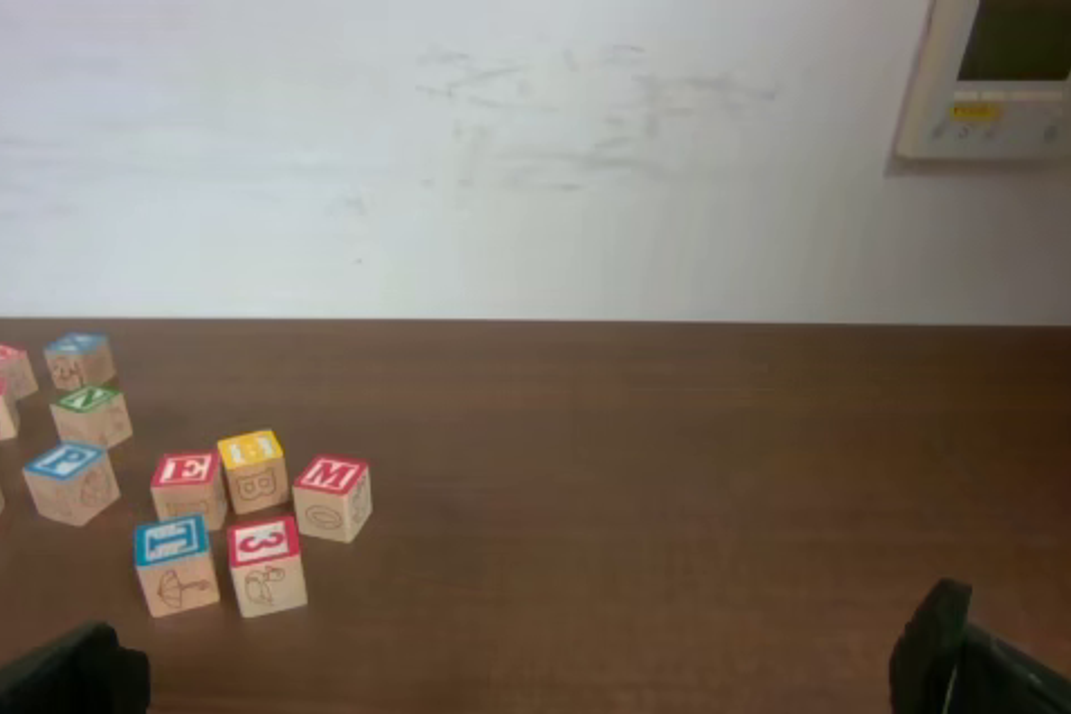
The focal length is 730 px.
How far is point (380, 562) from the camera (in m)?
0.36
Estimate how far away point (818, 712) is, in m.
0.29
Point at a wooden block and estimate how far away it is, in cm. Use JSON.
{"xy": [70, 479], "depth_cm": 37.3}
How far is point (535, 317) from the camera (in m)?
0.63
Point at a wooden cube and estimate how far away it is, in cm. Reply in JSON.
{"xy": [176, 571], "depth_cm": 32.3}
